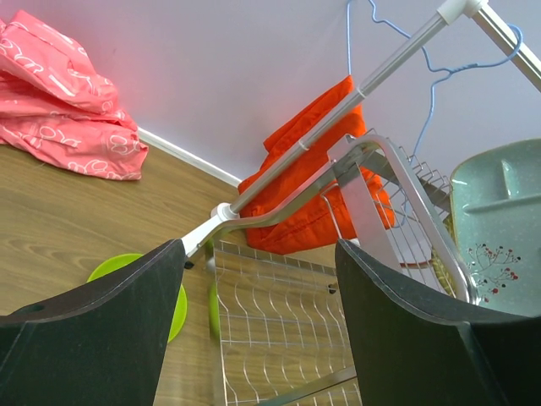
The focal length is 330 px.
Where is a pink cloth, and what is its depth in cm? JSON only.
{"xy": [62, 114], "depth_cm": 52.3}
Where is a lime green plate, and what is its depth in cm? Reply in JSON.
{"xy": [183, 306], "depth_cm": 52.2}
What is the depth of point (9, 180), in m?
0.48
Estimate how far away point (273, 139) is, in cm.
68.7
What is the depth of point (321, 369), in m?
0.65
